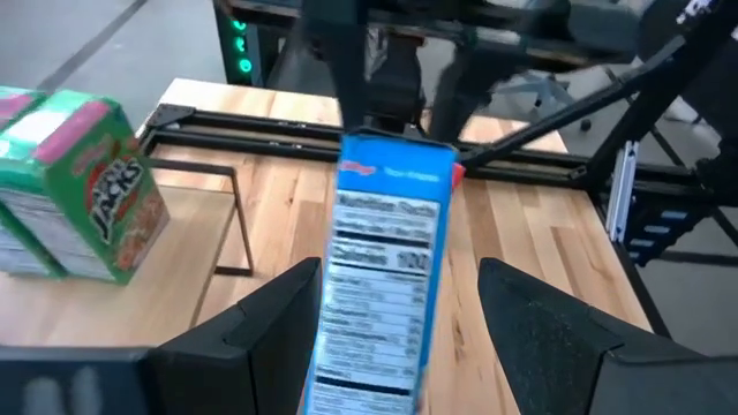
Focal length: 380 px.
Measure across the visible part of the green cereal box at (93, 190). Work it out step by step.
Physical size ≈ 12.2 cm
Edges: (25, 115), (148, 249)
Size in the image = √((148 − 25)² + (249 − 115)²) = 182 px
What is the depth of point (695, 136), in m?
2.506
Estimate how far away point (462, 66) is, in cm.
16.0
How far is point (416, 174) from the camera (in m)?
0.127
